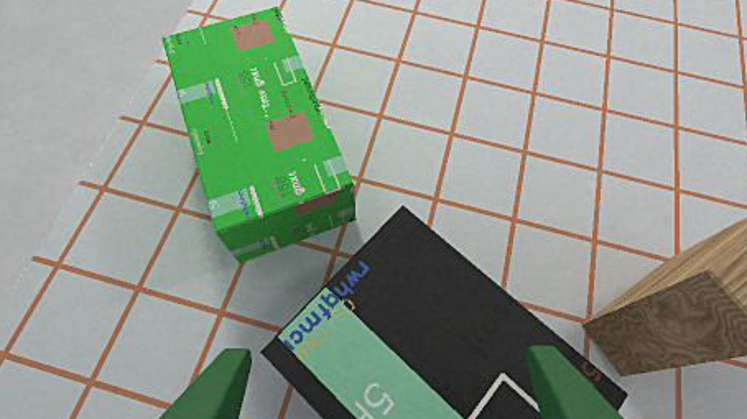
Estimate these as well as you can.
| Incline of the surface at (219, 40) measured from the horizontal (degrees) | 0 |
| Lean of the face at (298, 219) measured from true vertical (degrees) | 0 |
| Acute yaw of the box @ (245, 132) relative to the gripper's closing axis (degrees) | 68 |
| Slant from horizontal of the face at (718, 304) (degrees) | 90 |
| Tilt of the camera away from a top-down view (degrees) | 22 |
